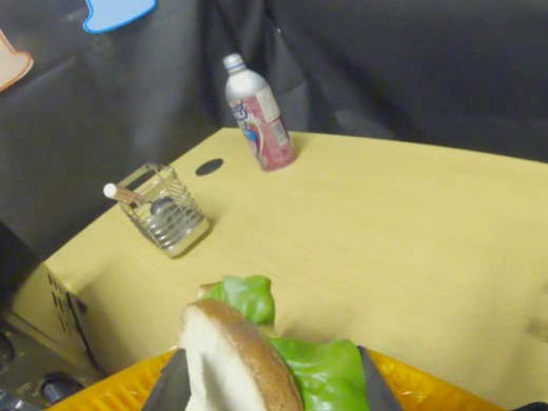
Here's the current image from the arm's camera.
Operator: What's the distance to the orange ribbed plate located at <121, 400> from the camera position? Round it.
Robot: 9 cm
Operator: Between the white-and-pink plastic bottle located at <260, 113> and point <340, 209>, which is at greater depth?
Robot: the white-and-pink plastic bottle located at <260, 113>
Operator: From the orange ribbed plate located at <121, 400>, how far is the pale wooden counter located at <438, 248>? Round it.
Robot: 27 cm
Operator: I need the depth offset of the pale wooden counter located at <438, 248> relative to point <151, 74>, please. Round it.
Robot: -37 cm
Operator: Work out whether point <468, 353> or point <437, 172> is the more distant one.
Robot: point <437, 172>
